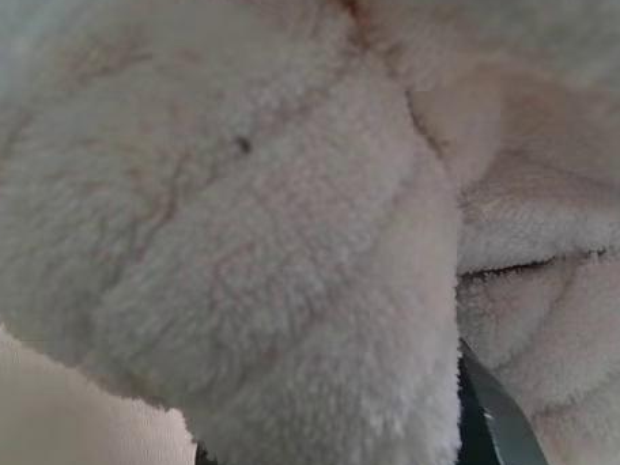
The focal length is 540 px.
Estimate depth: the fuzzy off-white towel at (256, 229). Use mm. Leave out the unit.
51
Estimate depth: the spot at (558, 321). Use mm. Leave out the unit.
91
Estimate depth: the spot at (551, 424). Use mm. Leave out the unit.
92
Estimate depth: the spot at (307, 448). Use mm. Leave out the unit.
53
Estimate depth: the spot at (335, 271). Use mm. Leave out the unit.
52
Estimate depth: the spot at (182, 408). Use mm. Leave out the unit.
56
